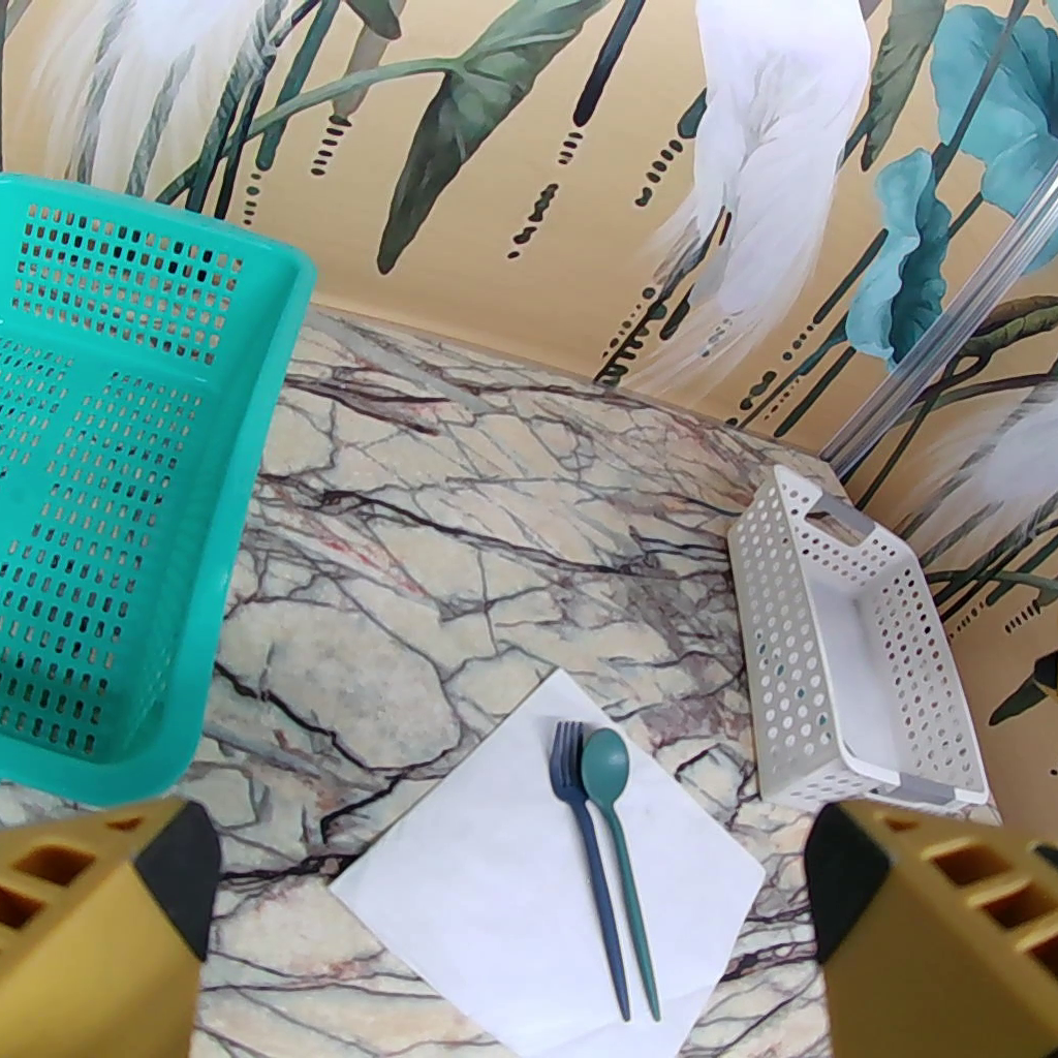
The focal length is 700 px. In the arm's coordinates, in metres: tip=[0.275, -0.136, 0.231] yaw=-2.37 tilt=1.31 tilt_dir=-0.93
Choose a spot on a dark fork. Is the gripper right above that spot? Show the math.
Dark fork: pixel (595, 874)
Spot straight below the gripper: (262, 963)
Gap right in the image ≈ 0.166 m
Gap up in the image ≈ 0.065 m
Image right, in the arm's axes = (cos(yaw), sin(yaw)) = (cos(-2.37), sin(-2.37)) = (-0.717, -0.697)
Image up, in the arm's axes = (-sin(yaw), cos(yaw)) = (0.697, -0.717)
Move = gap right × image right + gap up × image up = 0.166 × (-0.717, -0.697) + 0.065 × (0.697, -0.717) = (-0.074, -0.162) m
Goal = tip + move = (0.275, -0.136) + (-0.074, -0.162) = (0.201, -0.298) m
Length of the move = √((-0.074)² + (-0.162)²) = 0.178 m
Lined up (within 0.02 m)? 0.178 ≥ 0.02, so no
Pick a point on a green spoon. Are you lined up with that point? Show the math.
Green spoon: pixel (630, 897)
Spot straight below the gripper: (262, 963)
Gap right in the image ≈ 0.189 m
Gap up in the image ≈ 0.052 m
Image right, in the arm's axes = (cos(yaw), sin(yaw)) = (cos(-2.37), sin(-2.37)) = (-0.717, -0.697)
Image up, in the arm's axes = (-sin(yaw), cos(yaw)) = (0.697, -0.717)
Move = gap right × image right + gap up × image up = 0.189 × (-0.717, -0.697) + 0.052 × (0.697, -0.717) = (-0.099, -0.169) m
Goal = tip + move = (0.275, -0.136) + (-0.099, -0.169) = (0.176, -0.305) m
Length of the move = √((-0.099)² + (-0.169)²) = 0.196 m
Lined up (within 0.02 m)? 0.196 ≥ 0.02, so no
